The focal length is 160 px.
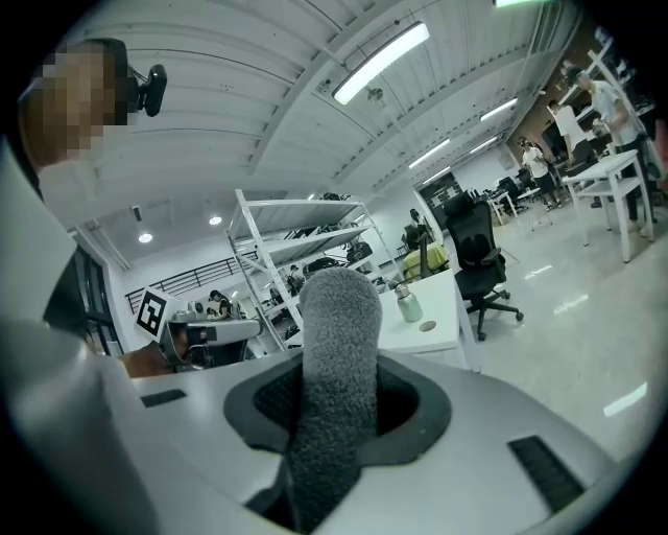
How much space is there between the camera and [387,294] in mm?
1045

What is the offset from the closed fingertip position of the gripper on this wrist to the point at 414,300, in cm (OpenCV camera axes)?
(29.1, 6.1, 43.0)

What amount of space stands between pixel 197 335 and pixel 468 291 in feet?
4.92

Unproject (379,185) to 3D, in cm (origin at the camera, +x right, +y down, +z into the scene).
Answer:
(138.1, -272.9, 470.0)

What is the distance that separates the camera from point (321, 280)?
3.35 inches

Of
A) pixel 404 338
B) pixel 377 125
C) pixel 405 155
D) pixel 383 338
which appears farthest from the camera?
pixel 405 155

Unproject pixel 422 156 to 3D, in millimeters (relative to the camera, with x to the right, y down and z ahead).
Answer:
(2082, -2764, 3099)

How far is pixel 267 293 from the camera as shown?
706.7 centimetres

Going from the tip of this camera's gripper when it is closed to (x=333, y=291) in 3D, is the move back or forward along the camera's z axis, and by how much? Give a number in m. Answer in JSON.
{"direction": "back", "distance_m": 0.027}

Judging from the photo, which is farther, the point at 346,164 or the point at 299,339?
the point at 346,164

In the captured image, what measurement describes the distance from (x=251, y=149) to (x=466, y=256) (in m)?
2.85

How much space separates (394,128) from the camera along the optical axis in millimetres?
2197

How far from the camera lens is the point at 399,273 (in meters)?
2.47

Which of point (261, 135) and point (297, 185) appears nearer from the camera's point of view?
point (261, 135)

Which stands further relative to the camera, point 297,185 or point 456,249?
point 297,185

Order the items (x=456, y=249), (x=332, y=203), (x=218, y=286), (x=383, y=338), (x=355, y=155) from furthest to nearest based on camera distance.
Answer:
(x=218, y=286) > (x=355, y=155) > (x=332, y=203) > (x=456, y=249) > (x=383, y=338)

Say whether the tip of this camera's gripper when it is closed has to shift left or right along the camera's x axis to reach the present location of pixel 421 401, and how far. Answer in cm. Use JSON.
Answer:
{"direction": "right", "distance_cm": 4.4}

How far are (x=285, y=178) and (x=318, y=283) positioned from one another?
2994 mm

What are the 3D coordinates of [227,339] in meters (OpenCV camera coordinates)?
(-0.139, 0.089, 0.167)

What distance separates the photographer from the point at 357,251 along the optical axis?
2404mm

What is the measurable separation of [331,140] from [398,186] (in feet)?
13.65

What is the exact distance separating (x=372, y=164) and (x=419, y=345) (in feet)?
13.80

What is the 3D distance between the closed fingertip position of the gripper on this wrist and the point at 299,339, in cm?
154.3

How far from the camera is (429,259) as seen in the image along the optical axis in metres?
2.35

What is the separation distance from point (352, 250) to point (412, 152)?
141.62 inches

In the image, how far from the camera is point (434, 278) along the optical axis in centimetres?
81.3

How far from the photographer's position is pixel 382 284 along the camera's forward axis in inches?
76.37
